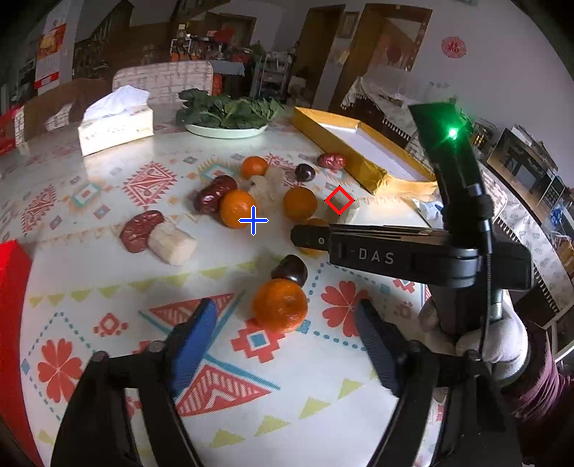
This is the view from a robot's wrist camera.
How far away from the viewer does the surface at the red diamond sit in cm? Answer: 22.2 cm
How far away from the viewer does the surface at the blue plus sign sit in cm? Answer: 19.6 cm
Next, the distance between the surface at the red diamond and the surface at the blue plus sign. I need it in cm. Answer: 9.2 cm
